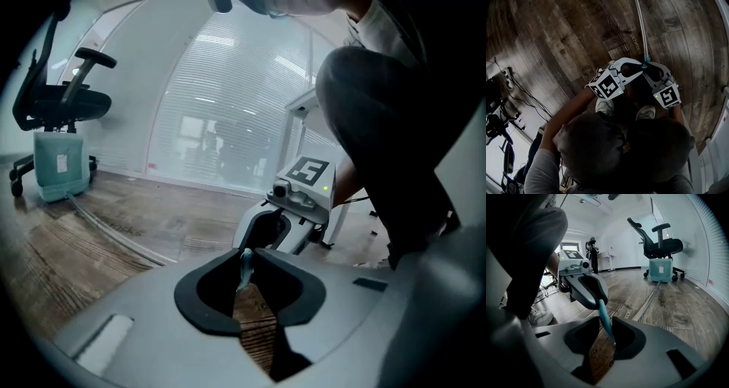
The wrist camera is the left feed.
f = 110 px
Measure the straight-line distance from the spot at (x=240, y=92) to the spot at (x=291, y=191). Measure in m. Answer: It's about 0.927 meters.
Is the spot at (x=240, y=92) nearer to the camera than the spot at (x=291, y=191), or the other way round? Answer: Looks like the spot at (x=291, y=191).
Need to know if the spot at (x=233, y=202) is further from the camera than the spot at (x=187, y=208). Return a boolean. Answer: true
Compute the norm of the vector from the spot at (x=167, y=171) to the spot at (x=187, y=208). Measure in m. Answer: It's about 0.468 meters.
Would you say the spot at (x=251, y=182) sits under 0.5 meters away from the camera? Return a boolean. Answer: false
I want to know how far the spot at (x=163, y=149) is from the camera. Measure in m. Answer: Approximately 0.656 meters.
